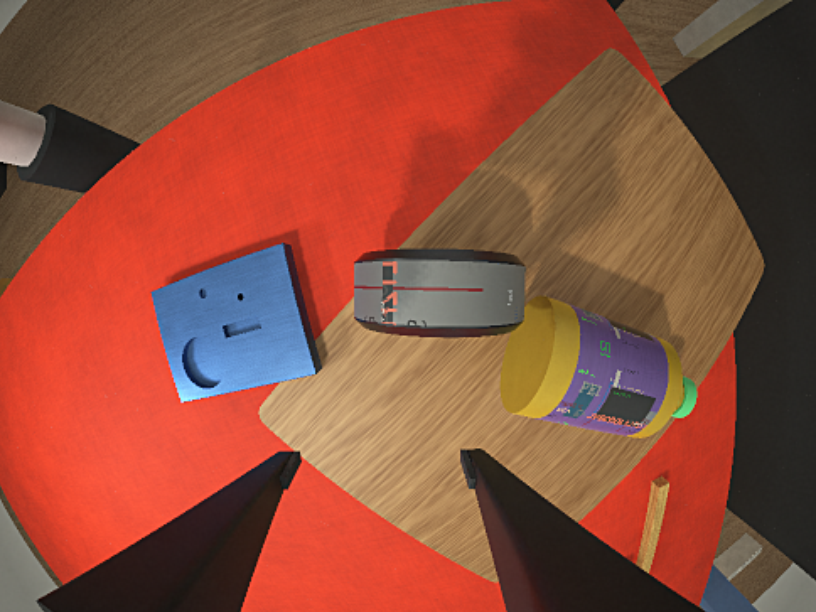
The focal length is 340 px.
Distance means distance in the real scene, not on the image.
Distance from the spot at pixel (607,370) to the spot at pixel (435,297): 9.8 cm
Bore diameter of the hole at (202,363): 3.6 cm
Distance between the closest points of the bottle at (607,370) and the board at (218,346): 11.4 cm
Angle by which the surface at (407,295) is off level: 23 deg
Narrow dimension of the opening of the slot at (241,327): 0.8 cm
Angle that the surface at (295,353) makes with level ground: 0 deg
